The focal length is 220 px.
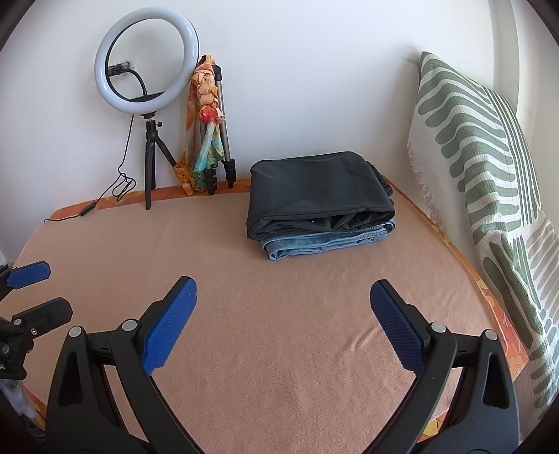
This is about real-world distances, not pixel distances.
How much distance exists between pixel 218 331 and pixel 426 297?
30.4 cm

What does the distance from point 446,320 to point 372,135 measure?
50.8 cm

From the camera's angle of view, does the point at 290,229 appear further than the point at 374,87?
No

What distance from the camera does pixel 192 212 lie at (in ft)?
1.46

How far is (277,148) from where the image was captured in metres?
0.53

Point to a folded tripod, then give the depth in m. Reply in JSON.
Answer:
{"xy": [224, 137], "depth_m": 0.449}

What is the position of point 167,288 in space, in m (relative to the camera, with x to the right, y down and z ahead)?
(-0.168, 0.094, 0.290)

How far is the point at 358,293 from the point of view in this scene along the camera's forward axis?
0.944ft

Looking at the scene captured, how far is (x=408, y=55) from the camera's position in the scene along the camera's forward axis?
39.3 cm

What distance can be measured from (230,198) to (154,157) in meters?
0.24

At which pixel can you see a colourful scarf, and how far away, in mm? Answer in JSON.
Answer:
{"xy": [208, 115], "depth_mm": 364}

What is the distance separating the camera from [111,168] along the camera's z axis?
477 millimetres

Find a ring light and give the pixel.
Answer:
(147, 58)

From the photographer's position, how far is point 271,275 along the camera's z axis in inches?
12.51

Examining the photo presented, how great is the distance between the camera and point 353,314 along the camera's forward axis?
260mm

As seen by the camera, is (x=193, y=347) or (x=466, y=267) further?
(x=466, y=267)

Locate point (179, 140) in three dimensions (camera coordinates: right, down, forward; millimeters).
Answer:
(-250, -215, 475)

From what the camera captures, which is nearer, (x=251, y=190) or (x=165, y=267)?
(x=165, y=267)

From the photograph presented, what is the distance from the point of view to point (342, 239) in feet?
1.12

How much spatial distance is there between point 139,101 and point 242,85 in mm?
242
